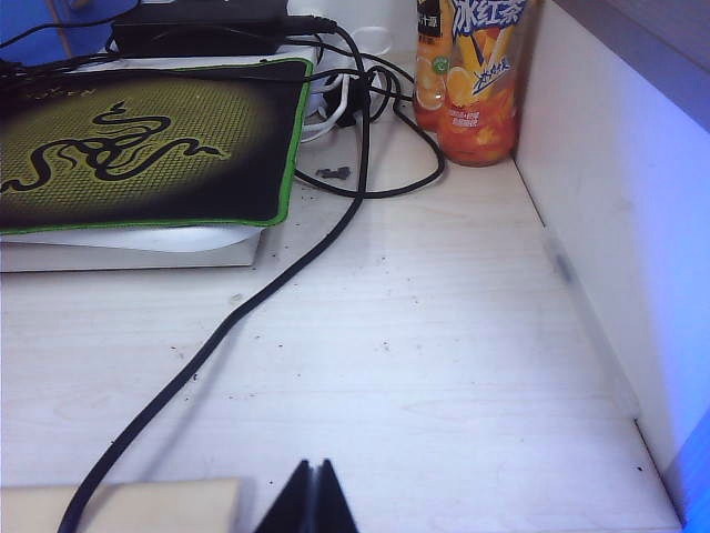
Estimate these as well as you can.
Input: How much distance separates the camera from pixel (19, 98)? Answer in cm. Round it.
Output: About 42cm.
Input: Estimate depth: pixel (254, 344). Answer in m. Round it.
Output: About 0.28m.
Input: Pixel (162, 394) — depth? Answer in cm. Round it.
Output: About 25cm.
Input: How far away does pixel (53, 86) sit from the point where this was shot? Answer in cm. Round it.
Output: About 44cm.
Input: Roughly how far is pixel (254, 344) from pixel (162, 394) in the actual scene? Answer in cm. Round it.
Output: About 5cm.
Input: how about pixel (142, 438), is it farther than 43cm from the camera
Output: No.
